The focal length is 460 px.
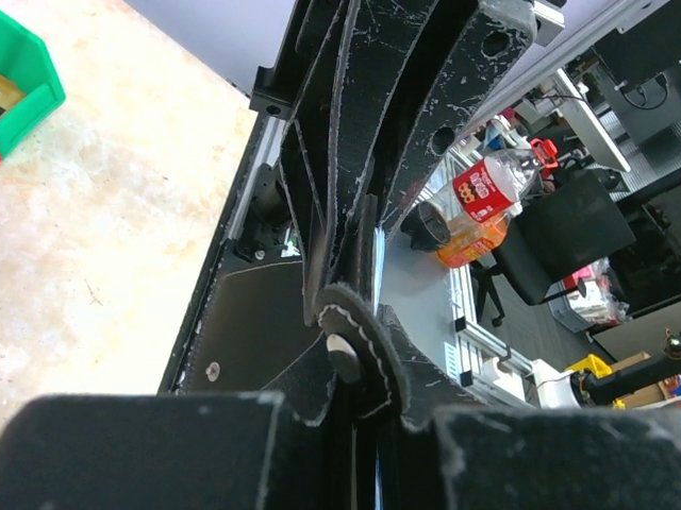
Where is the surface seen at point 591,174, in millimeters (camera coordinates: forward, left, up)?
(2755, -1556, 499)

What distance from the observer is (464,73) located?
134mm

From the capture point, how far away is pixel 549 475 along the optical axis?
29mm

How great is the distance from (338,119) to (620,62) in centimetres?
97.0

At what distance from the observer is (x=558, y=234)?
2.739 meters

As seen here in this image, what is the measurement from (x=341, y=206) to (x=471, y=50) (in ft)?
0.201

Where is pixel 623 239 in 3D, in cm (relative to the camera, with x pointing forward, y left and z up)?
(260.1, -166.4, 9.1)

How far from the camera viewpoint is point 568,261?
2731 mm

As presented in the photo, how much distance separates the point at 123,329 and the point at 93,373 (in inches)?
2.11

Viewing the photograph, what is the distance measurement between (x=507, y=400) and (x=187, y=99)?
2.631ft

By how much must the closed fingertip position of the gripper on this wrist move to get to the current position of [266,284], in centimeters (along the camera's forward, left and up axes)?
(5.2, 4.0, 0.7)

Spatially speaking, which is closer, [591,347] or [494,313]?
[494,313]

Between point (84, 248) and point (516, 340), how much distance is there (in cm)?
305.7

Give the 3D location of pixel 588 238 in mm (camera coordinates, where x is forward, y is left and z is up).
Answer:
(2668, -1492, 100)

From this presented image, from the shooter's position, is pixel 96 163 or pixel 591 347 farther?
pixel 591 347

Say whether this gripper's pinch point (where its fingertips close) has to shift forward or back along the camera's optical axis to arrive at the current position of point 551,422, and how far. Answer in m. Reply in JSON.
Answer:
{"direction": "back", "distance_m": 0.117}

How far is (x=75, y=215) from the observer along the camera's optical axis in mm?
504

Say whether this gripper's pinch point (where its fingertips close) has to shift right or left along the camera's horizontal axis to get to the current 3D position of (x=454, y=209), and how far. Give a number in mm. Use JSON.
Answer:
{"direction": "right", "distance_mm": 222}

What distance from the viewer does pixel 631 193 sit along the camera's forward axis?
4256 mm

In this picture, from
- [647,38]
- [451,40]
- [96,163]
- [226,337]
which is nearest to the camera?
[451,40]

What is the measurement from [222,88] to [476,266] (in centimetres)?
232.8

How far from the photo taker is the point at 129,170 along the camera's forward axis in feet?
1.901

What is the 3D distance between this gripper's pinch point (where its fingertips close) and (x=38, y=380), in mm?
384

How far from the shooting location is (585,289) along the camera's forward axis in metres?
3.378

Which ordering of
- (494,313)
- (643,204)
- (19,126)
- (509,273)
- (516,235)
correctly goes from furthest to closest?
(643,204) > (494,313) > (516,235) > (509,273) > (19,126)

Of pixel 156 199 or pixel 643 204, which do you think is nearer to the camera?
pixel 156 199

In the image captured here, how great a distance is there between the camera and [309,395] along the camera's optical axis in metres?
0.077
